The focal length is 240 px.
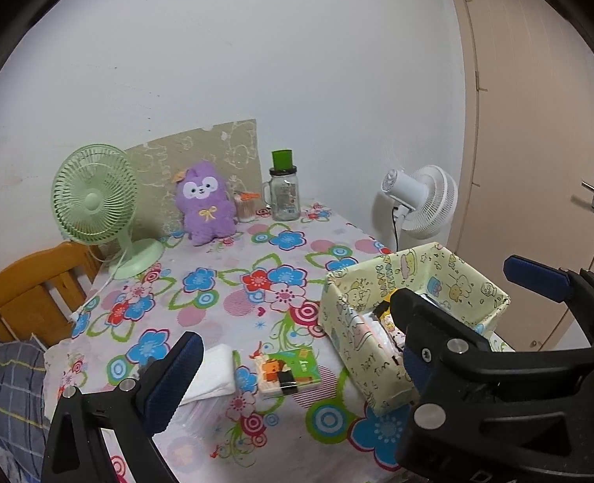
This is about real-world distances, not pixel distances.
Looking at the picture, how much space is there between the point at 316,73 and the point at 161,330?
2.607 ft

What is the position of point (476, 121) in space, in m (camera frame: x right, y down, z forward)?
(0.869, -0.626, 0.836)

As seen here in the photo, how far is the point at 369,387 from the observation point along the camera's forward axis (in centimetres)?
20.1

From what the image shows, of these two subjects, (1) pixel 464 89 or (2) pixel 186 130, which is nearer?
(2) pixel 186 130

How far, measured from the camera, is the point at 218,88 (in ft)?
1.808

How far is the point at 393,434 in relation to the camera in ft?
0.590

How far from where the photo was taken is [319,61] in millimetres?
613

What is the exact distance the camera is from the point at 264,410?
0.223 m

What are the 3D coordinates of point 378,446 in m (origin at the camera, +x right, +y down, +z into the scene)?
(0.084, 0.209, 0.171)

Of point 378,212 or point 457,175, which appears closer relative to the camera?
point 378,212

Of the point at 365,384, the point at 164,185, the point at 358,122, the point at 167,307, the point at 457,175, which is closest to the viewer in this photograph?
the point at 365,384

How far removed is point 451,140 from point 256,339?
1.255 metres

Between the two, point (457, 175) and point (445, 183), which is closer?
point (445, 183)

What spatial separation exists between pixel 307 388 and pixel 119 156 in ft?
1.687

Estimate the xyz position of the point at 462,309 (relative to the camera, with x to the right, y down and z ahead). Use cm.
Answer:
(23.7, 9.2, 27.7)

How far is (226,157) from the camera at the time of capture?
65.5 cm

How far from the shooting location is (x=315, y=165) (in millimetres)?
776

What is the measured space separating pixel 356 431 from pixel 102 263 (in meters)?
0.778

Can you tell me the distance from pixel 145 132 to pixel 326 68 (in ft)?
1.882

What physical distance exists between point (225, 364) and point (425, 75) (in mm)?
1202

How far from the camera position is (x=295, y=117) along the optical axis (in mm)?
679

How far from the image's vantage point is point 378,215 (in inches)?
38.78

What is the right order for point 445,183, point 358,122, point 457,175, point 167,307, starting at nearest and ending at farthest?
point 167,307 → point 445,183 → point 358,122 → point 457,175
